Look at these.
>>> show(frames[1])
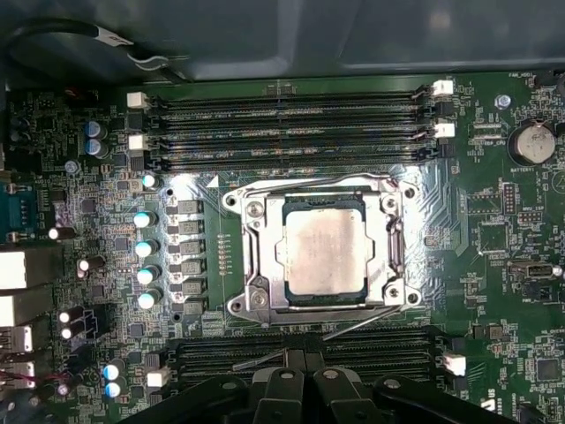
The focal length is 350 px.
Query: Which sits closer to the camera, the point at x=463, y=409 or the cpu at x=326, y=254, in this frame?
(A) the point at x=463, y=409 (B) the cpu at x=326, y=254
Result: (A)
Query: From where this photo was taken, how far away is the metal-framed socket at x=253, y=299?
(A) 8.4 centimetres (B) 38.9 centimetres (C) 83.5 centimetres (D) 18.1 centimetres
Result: (D)
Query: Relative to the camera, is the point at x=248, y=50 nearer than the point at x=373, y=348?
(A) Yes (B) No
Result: (A)
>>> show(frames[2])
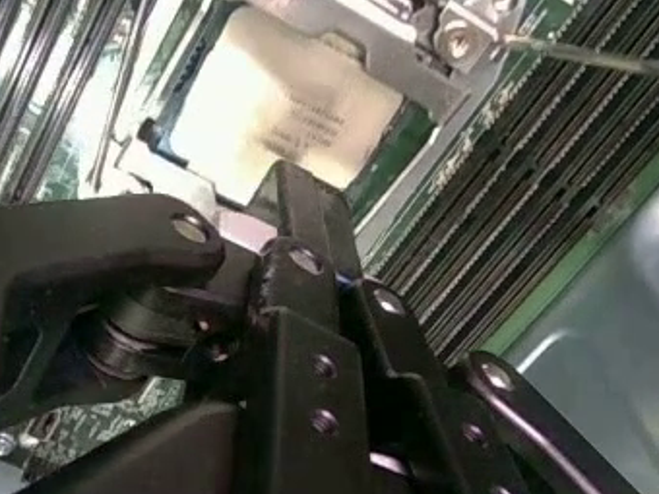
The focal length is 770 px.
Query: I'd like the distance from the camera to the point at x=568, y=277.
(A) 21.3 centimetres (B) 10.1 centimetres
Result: (A)
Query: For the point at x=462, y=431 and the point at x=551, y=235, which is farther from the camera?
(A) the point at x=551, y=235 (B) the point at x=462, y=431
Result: (A)
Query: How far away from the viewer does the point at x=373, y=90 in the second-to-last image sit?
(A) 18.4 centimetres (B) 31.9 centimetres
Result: (A)
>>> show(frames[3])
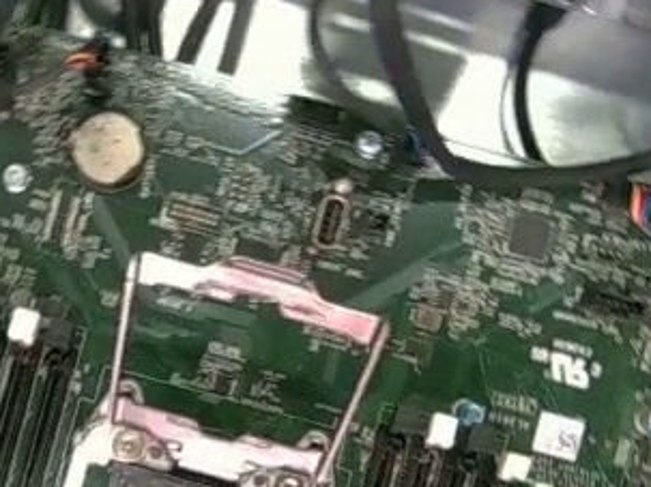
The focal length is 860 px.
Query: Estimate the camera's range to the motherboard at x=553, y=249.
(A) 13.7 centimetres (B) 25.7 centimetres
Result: (B)
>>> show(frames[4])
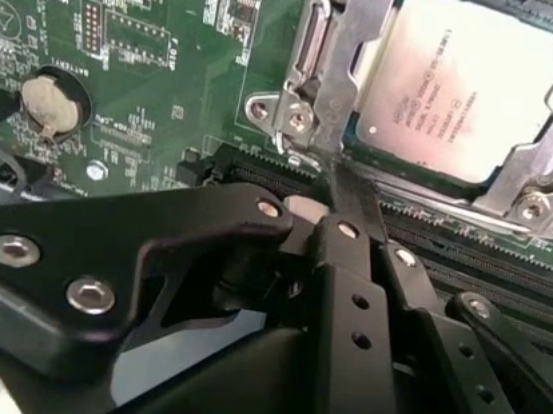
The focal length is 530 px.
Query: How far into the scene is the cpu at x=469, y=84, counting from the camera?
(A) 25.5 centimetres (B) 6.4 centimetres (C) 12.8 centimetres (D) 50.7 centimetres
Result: (C)
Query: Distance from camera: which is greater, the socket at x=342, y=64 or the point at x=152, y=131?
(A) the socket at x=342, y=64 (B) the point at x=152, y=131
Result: (B)
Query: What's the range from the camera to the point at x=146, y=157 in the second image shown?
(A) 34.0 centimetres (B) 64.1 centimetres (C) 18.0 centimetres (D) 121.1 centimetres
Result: (C)
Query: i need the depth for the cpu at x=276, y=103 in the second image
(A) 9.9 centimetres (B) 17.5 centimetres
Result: (B)
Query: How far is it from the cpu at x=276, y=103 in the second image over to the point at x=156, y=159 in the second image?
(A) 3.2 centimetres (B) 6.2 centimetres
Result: (A)
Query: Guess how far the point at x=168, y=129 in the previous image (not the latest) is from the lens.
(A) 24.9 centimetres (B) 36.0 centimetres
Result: (A)
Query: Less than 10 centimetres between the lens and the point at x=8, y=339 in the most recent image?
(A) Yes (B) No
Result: (A)
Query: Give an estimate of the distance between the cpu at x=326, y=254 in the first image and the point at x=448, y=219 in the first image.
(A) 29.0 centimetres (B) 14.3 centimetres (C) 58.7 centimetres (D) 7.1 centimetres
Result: (D)
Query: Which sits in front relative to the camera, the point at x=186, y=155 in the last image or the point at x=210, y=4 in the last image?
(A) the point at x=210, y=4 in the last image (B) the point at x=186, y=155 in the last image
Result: (A)
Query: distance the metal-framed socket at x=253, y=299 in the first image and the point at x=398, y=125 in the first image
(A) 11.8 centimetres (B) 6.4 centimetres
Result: (A)
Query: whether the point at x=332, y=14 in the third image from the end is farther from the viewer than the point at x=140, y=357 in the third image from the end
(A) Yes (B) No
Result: (A)
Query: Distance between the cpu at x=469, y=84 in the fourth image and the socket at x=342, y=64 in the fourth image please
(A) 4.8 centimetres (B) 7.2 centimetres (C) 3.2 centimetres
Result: (C)
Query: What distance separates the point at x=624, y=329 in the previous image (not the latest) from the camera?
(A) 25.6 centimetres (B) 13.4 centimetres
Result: (A)
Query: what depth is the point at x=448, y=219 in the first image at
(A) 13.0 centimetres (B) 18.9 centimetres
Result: (B)
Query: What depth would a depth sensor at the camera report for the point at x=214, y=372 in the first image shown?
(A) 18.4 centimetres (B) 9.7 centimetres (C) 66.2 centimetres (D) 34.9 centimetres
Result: (A)
